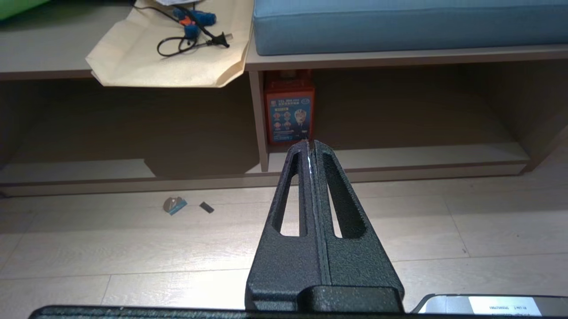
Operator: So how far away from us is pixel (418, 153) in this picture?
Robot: Approximately 875 millimetres.
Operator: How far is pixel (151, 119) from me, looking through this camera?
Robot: Approximately 987 millimetres.
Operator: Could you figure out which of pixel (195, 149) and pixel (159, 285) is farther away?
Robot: Pixel (195, 149).
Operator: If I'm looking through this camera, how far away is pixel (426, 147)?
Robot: Approximately 886 millimetres.
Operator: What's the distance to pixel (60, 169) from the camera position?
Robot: Approximately 868 millimetres.
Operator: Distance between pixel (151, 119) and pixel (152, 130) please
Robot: Approximately 52 millimetres.
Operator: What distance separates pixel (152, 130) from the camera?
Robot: Approximately 958 millimetres.
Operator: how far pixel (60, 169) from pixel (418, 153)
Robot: Approximately 1081 millimetres.
